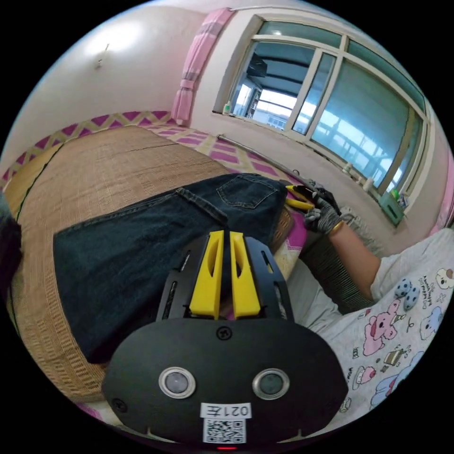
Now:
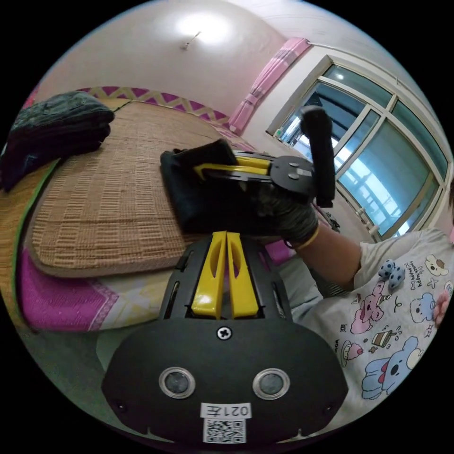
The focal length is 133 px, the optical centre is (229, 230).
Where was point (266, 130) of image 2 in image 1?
[213, 110]
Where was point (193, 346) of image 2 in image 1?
on the gripper
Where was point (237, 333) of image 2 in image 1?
on the gripper
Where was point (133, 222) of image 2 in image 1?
out of view
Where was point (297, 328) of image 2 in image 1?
on the gripper
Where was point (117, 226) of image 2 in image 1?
out of view
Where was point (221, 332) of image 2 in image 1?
on the gripper
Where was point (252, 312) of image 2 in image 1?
on the gripper
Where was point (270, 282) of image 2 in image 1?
on the gripper
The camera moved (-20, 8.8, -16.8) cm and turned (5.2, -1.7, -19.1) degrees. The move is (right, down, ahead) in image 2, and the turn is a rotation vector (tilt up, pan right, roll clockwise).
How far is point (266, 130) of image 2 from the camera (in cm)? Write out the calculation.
Same point in image 1: (213, 110)
Lens distortion: too large to triangulate
Depth by eye ≈ 143.9 cm
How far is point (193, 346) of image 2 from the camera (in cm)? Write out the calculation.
Same point in image 1: it moves with the camera, so can't triangulate
Depth by eye ≈ 4.0 cm
